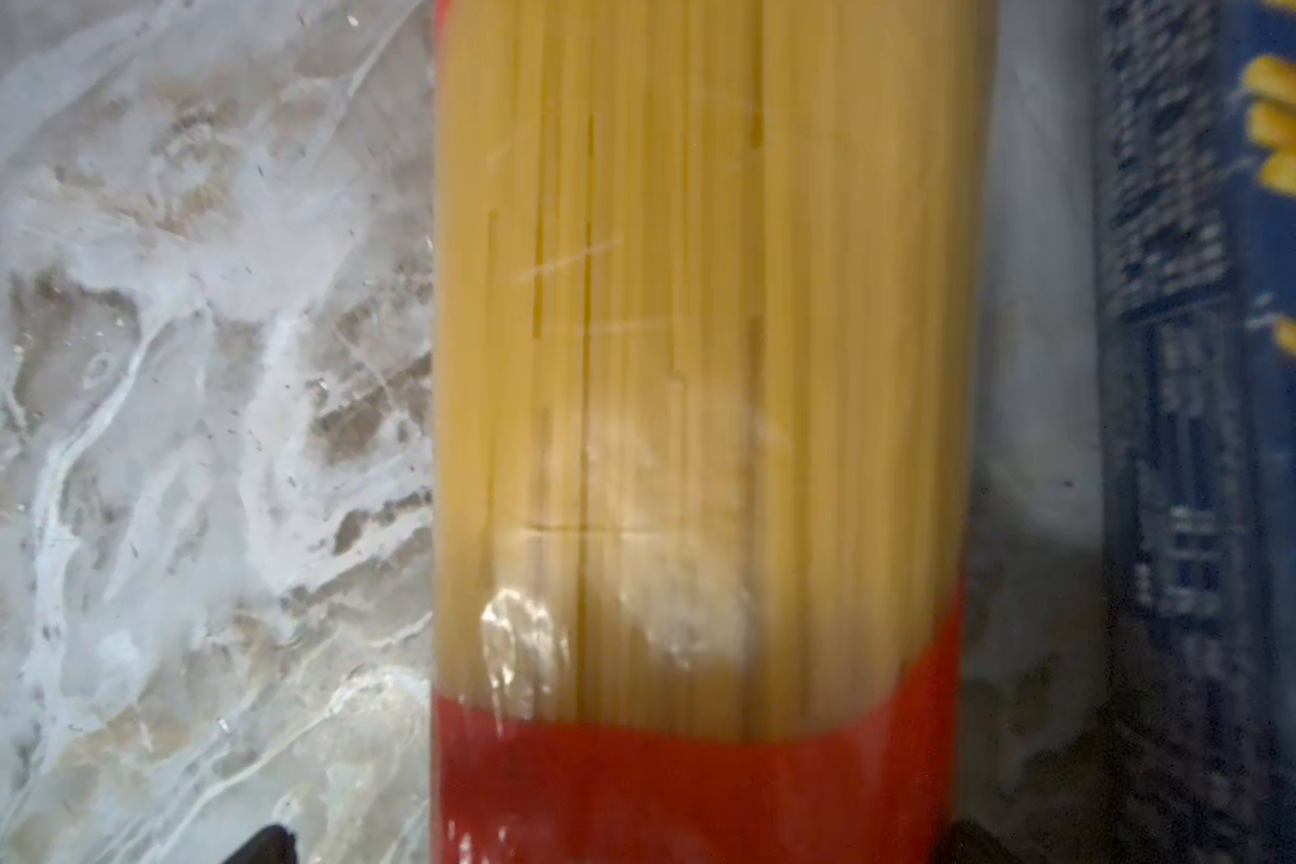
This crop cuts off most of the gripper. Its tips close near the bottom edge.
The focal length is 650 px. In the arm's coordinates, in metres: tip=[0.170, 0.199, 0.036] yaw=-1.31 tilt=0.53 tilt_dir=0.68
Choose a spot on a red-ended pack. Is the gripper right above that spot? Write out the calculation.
Red-ended pack: pixel (700, 315)
Spot straight below the gripper: (612, 857)
Error right in the image ≈ 0.014 m
Error up in the image ≈ 0.071 m
Image right, in the arm's axes = (cos(yaw), sin(yaw)) = (cos(-1.31), sin(-1.31)) = (0.258, -0.966)
Image up, in the arm's axes = (-sin(yaw), cos(yaw)) = (0.966, 0.258)
Move = error right × image right + error up × image up = 0.014 × (0.258, -0.966) + 0.071 × (0.966, 0.258) = (0.072, 0.005) m
New position = tip + move = (0.170, 0.199) + (0.072, 0.005) = (0.242, 0.204) m
Distance to move = √(0.072² + 0.005²) = 0.072 m
Lined up (within 0.02 m)? 0.072 ≥ 0.02, so no
